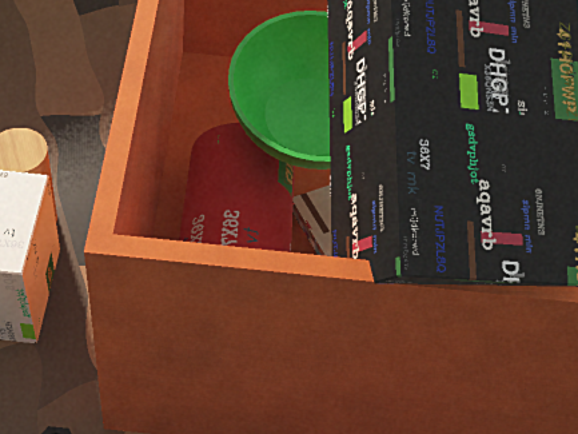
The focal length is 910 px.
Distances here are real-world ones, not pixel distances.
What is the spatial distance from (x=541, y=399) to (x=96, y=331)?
0.21 meters

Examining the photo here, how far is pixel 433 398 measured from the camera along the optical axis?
43.8 cm

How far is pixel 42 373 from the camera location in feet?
1.64

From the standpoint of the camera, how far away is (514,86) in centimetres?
37.3

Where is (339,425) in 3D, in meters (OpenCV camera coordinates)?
(0.025, 0.105, 0.467)

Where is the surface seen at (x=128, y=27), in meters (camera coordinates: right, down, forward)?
(-0.120, -0.142, 0.671)

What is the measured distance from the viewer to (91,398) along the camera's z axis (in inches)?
19.52

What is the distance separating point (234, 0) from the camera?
0.62m

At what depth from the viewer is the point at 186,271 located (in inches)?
14.12

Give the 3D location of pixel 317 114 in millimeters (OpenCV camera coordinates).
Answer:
(17, -62, 546)

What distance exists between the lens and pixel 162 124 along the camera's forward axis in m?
0.54

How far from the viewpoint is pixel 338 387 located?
434 millimetres

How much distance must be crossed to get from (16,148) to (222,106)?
0.17 m

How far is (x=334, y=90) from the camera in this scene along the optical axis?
1.338 ft
